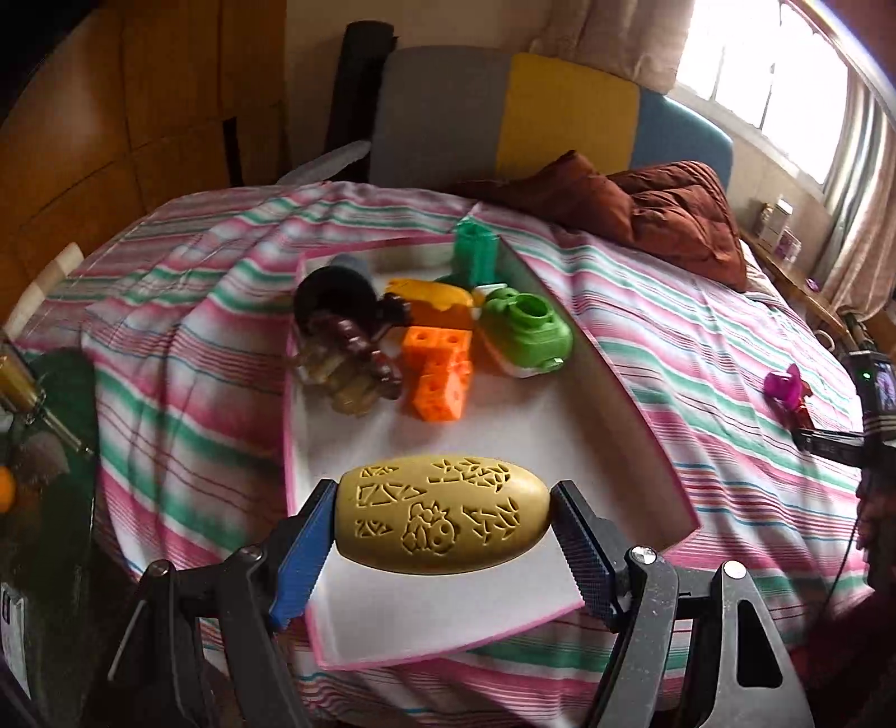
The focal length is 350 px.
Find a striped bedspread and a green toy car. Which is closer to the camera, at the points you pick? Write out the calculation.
Striped bedspread: pixel (700, 347), depth ≈ 29.0 cm
Green toy car: pixel (527, 330), depth ≈ 19.9 cm
Comparison: 19.9 < 29.0
Closer: green toy car
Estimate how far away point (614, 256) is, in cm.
37.7
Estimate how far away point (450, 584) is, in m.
0.139
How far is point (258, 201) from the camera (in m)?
0.433
